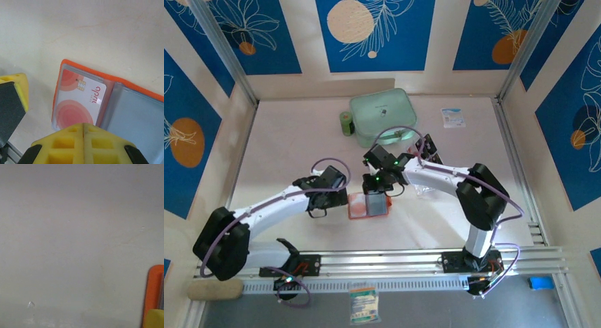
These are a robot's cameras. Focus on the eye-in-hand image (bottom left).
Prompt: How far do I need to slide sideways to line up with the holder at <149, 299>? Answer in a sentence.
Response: The left/right gap between the gripper fingers and the holder at <149, 299> measures 6.9 cm to the right.

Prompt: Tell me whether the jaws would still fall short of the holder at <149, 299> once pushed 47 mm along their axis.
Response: no

